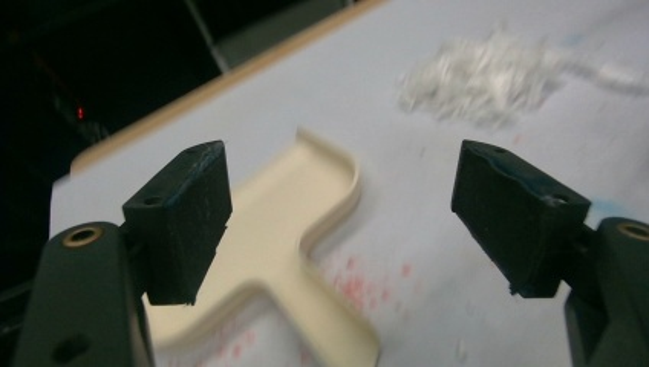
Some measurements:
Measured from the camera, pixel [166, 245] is 7 cm away.
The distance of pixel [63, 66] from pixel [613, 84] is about 189 cm.
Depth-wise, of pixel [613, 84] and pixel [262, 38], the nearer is pixel [613, 84].
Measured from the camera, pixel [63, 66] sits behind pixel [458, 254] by 128 cm.
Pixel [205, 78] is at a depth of 167 cm.
